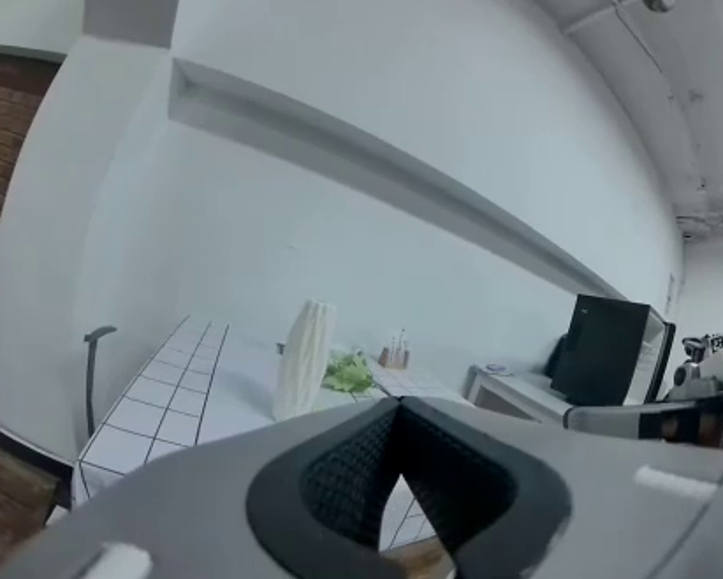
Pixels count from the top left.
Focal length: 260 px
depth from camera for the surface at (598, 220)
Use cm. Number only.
126.8
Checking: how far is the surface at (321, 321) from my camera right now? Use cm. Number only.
40.3
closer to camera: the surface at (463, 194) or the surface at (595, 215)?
surface at (463, 194)
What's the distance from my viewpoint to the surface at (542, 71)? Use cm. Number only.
100.0
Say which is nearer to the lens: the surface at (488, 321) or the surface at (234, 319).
surface at (234, 319)
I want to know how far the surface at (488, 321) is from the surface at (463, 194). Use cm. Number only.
65.2
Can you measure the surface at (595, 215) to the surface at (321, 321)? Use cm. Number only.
182.0
